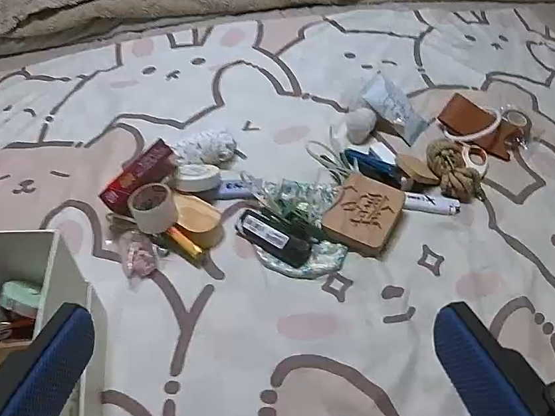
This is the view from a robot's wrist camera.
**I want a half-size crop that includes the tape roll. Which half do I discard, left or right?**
right

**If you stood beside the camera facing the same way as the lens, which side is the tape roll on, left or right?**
left

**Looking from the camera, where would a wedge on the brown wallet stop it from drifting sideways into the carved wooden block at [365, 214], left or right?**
left

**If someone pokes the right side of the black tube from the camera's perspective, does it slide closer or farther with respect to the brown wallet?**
farther

